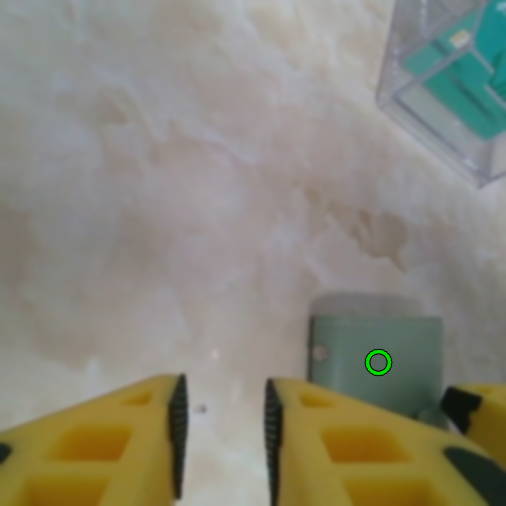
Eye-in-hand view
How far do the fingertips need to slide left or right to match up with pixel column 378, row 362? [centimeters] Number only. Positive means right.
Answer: 6.7
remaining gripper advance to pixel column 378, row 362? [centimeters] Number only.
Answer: 8.7
